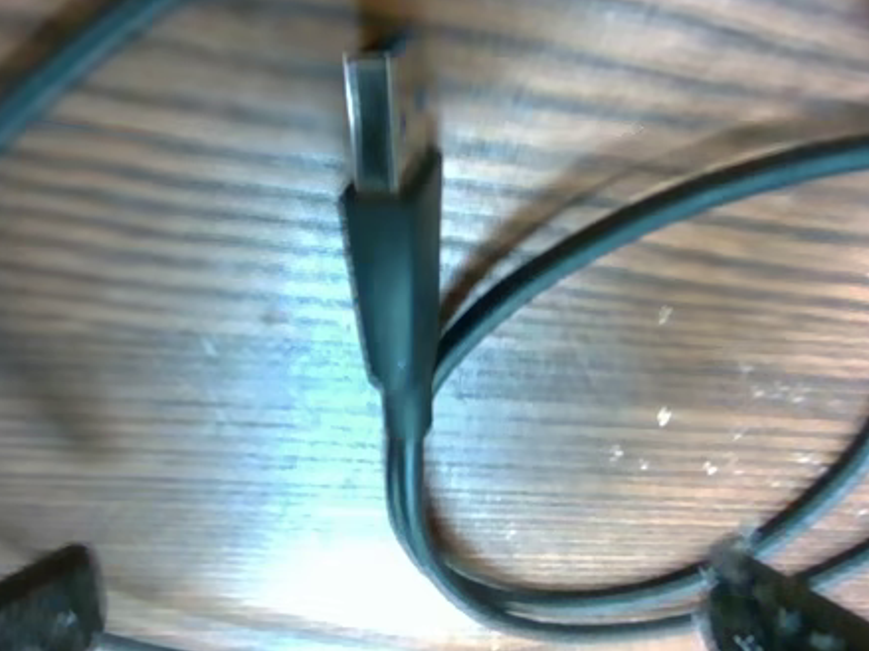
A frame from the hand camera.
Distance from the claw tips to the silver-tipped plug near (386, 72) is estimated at 7 centimetres.
